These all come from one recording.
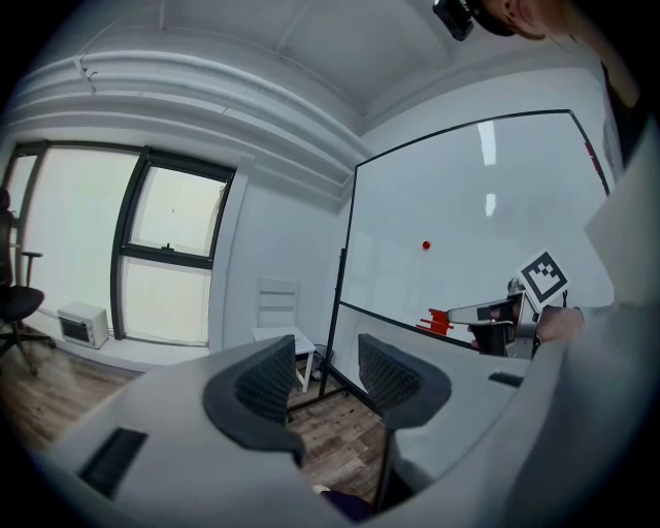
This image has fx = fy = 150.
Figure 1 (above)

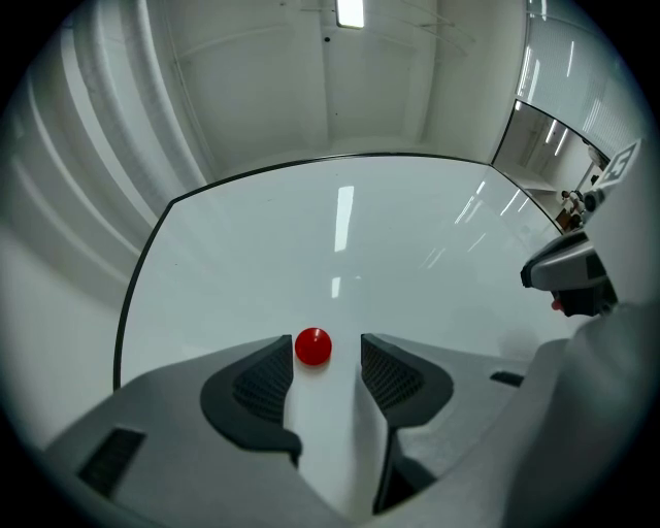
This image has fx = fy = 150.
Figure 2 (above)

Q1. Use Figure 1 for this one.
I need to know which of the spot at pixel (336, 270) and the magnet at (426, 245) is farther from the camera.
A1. spot at pixel (336, 270)

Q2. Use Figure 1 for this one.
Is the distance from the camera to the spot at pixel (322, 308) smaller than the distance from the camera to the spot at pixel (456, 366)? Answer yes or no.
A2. no

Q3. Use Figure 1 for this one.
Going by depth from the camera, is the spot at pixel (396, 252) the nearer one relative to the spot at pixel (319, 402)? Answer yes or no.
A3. yes

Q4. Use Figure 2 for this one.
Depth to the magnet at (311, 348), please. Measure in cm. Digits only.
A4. 11.1

